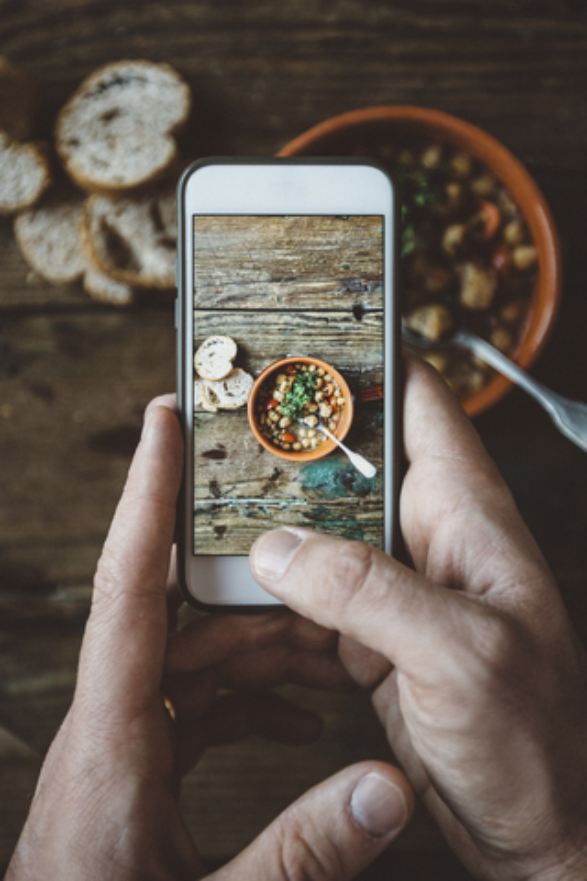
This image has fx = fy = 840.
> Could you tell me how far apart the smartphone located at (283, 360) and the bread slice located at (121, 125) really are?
17.3 cm
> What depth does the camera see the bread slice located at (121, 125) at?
39.9 cm
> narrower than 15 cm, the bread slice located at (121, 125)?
yep
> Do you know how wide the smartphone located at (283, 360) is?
8.0 cm
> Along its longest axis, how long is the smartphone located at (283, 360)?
16.6 cm
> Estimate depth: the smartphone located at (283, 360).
30.3 cm
